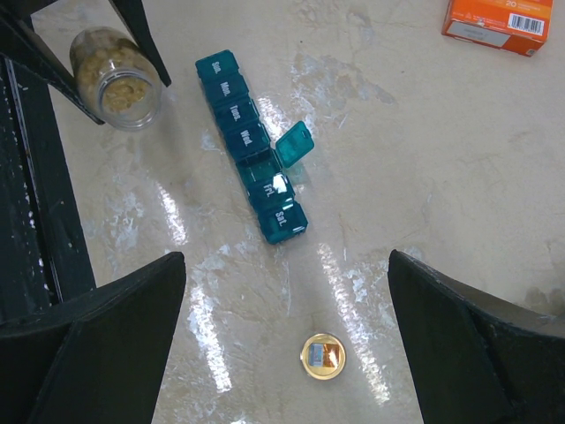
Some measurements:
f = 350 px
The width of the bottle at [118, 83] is 1.9 inches.
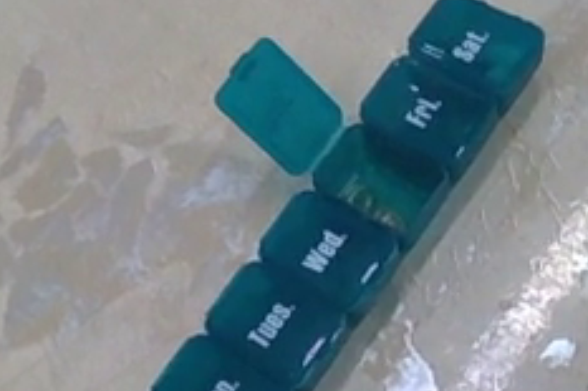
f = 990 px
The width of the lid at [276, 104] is 1.0 inches.
